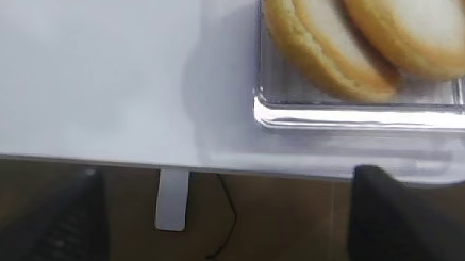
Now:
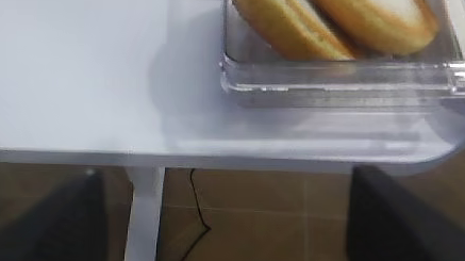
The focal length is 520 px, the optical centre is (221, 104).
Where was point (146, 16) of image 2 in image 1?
[179, 12]
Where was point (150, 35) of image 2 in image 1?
[184, 35]
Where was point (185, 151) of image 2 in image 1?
[219, 166]
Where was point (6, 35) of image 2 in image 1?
[42, 33]
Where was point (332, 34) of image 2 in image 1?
[370, 67]
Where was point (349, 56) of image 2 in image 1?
[387, 90]
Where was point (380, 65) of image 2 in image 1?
[416, 106]
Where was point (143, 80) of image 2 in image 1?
[177, 87]
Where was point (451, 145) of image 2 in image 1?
out of view
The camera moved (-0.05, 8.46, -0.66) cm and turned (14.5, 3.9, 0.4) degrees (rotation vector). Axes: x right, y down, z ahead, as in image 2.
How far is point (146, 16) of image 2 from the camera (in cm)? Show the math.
In image 1: (179, 12)
Lens distortion: small
Corrected for the turn = (179, 12) rotated by (-14.5, -3.9, -0.4) degrees = (143, 145)
Shift in y = 145 - 16 = 129 px
Pixels from centre = 145 - 104 = 41 px
Depth = (focal length × move down - pixels from centre × move ahead) / shift = (520 × 8.46 - 41 × (-0.66)) / 129 = (4399.2 - (-27.06)) / 129 = 4426.26 / 129 = 34.3 cm
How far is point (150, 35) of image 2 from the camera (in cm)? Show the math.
In image 1: (184, 35)
Lens distortion: small
Corrected for the turn = (184, 35) rotated by (-14.5, -3.9, -0.4) degrees = (148, 168)
Shift in y = 168 - 35 = 133 px
Pixels from centre = 168 - 104 = 64 px
Depth = (focal length × move down - pixels from centre × move ahead) / shift = (520 × 8.46 - 64 × (-0.66)) / 133 = (4399.2 - (-42.24)) / 133 = 4441.44 / 133 = 33.4 cm
